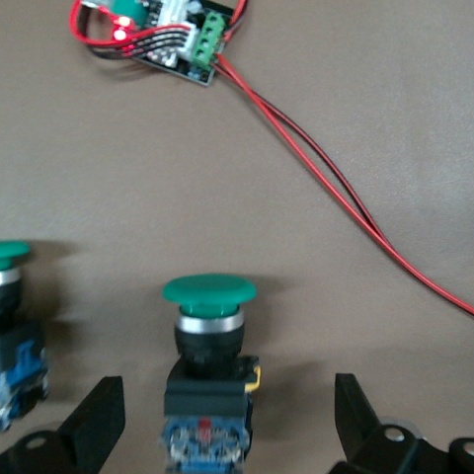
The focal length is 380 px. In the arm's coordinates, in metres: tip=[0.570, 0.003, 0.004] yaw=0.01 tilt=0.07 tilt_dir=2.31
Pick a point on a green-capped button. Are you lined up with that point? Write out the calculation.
Green-capped button: pixel (210, 295)
Going straight down, the gripper lands at: (230, 385)
Error right in the picture ≈ -0.006 m
Error up in the picture ≈ 0.042 m
Picture right, in the arm's axes = (cos(yaw), sin(yaw)) = (cos(0.01), sin(0.01)) = (1.000, 0.010)
Picture up, in the arm's axes = (-sin(yaw), cos(yaw)) = (-0.010, 1.000)
Move = error right × picture right + error up × picture up = -0.006 × (1.000, 0.010) + 0.042 × (-0.010, 1.000) = (-0.006, 0.042) m
New position = tip + move = (0.570, 0.003) + (-0.006, 0.042) = (0.564, 0.045) m
Length of the move = √((-0.006)² + 0.042²) = 0.042 m
Lined up (within 0.02 m)? 0.042 ≥ 0.02, so no
